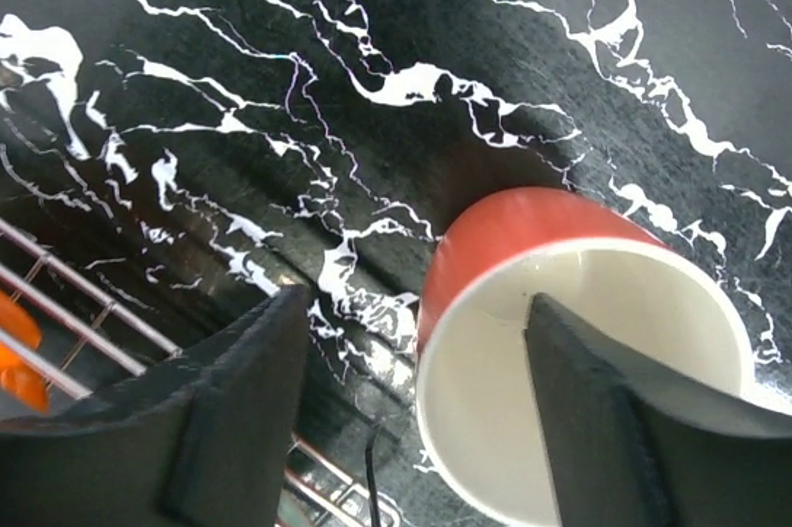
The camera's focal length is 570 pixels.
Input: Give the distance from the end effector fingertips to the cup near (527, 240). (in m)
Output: 0.04 m
